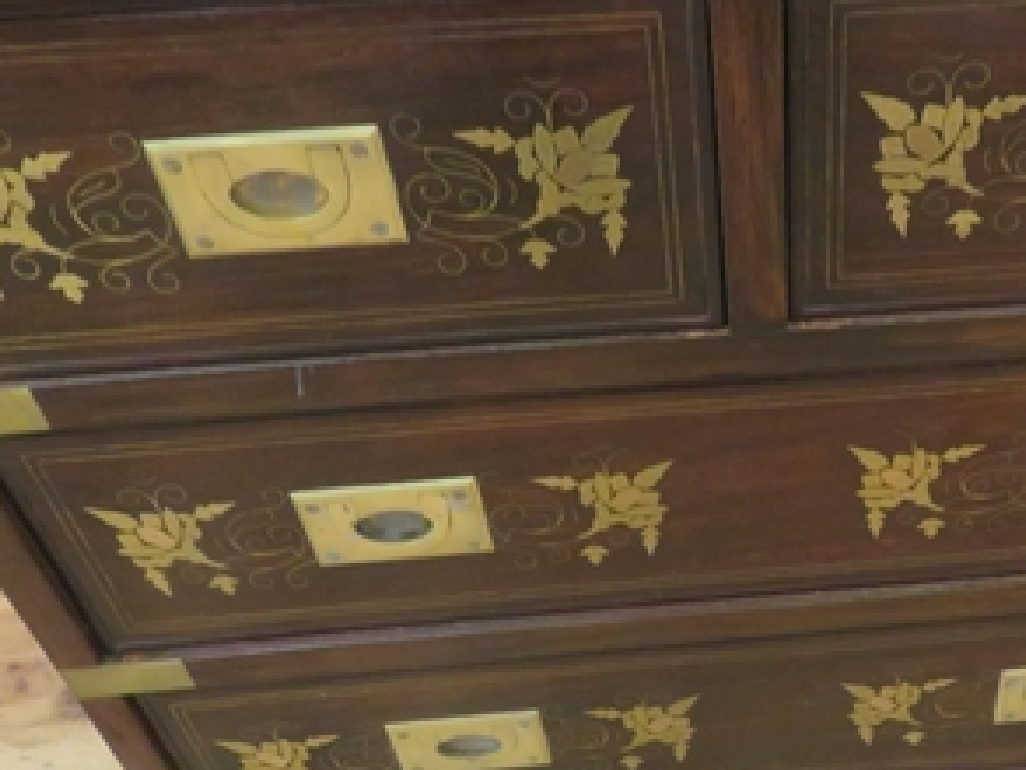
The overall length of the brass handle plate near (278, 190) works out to 90 mm.
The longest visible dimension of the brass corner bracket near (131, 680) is 61 mm.
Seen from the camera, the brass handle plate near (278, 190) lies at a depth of 785 mm.
